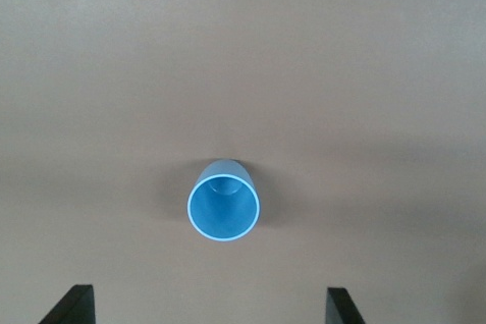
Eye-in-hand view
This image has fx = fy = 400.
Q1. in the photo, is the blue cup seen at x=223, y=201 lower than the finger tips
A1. no

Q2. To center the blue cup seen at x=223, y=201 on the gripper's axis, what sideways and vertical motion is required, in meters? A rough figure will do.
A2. 0.01 m left / 0.04 m down

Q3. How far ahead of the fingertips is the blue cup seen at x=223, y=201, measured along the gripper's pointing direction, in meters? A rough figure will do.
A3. 0.35 m

